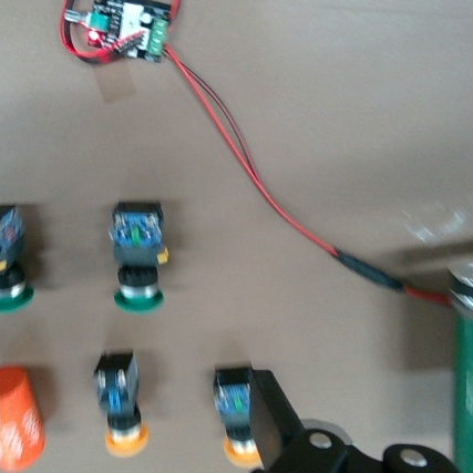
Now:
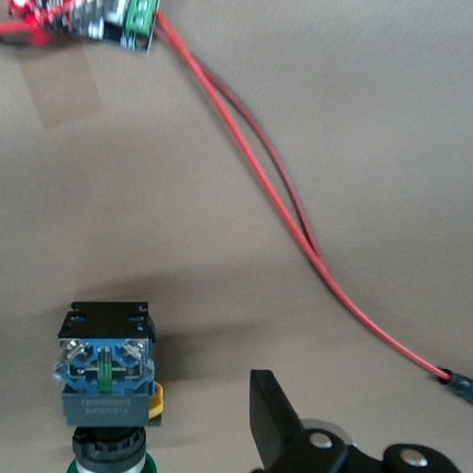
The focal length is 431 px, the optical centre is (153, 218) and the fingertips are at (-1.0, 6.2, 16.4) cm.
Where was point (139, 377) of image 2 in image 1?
[153, 239]
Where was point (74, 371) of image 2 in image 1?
[119, 234]
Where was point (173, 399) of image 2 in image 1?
[174, 260]
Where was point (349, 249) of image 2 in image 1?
[276, 175]
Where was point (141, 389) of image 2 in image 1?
[155, 246]
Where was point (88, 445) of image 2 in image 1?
[126, 275]
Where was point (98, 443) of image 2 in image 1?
[131, 272]
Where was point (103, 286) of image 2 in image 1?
[135, 191]
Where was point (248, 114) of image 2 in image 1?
[214, 95]
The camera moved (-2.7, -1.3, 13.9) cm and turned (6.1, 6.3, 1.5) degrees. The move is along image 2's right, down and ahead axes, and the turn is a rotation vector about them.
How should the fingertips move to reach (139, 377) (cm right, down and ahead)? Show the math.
In image 1: (153, 239)
Lens distortion: small
With the camera's turn undone = (153, 239) rotated by (-6.1, -6.3, -1.5) degrees = (106, 286)
Disparity in y = 286 - 377 = -91 px
Pixels from centre = 286 - 218 = 68 px
Depth = (focal length * move down - pixels from centre * move ahead) / disparity = (431 * (-1.3) - 68 * 13.9) / (-91) = (-560.3 - 945.2) / (-91) = -1505.5 / (-91) = 16.5 cm
Right of the camera = (x - centre x) * depth / focal length = (139 - 153) * 16.5 / 431 = -0.5 cm
Down from the camera = (y - centre y) * depth / focal length = (377 - 218) * 16.5 / 431 = 6.1 cm
Offset = (right, down, depth) - fingertips = (-0.5, 6.1, 16.5) - (-1.0, 6.2, 16.4) = (0.5, -0.1, 0.1) cm
Between the fingers? yes
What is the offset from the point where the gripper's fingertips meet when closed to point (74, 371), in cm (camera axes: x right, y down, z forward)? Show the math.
In image 1: (119, 234)
Lens distortion: small
With the camera's turn undone = (119, 234) rotated by (-6.1, -6.3, -1.5) degrees = (71, 282)
Disparity in y = 282 - 371 = -89 px
Pixels from centre = 282 - 218 = 64 px
Depth = (focal length * move down - pixels from centre * move ahead) / disparity = (431 * (-1.3) - 64 * 13.9) / (-89) = (-560.3 - 889.6) / (-89) = -1449.9 / (-89) = 16.3 cm
Right of the camera = (x - centre x) * depth / focal length = (74 - 153) * 16.3 / 431 = -3.0 cm
Down from the camera = (y - centre y) * depth / focal length = (371 - 218) * 16.3 / 431 = 5.8 cm
Offset = (right, down, depth) - fingertips = (-3.0, 5.8, 16.3) - (-1.0, 6.2, 16.4) = (-2.0, -0.4, -0.1) cm
Between the fingers? yes
